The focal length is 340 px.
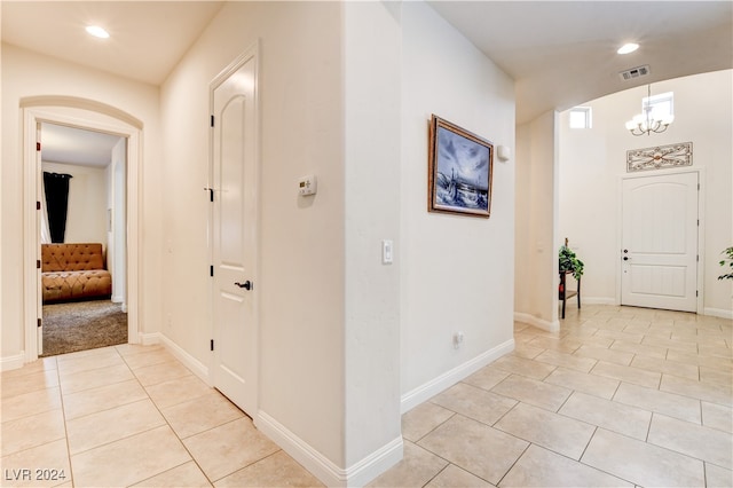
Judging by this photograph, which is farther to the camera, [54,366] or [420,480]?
[54,366]

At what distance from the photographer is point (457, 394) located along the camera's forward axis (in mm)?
2574

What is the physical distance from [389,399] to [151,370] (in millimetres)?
2453

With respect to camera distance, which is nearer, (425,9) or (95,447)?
(95,447)

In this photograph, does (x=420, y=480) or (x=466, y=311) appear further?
(x=466, y=311)

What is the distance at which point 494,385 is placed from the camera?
2.73 meters

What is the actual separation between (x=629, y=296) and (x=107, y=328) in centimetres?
834

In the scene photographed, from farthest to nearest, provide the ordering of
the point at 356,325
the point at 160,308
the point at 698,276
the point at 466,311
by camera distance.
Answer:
1. the point at 698,276
2. the point at 160,308
3. the point at 466,311
4. the point at 356,325

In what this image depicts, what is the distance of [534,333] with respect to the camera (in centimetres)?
418

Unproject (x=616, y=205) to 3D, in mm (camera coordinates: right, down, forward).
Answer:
(4579, -702, 6152)

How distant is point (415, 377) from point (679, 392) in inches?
82.3

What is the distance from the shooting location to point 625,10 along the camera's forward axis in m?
2.49

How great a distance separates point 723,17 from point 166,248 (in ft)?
17.4

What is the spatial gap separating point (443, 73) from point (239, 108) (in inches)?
61.7

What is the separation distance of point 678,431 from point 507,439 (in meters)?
1.09

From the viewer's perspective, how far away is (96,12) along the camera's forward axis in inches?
103

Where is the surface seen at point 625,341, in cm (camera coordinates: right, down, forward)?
(301, 114, 390)

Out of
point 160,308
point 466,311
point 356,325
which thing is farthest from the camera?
point 160,308

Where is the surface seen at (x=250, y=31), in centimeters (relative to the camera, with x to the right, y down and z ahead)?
(-78, -143, 226)

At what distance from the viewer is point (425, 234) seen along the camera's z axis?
2.49 metres

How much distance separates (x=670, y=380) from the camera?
9.22ft

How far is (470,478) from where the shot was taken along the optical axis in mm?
1663

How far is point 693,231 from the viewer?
17.9 feet
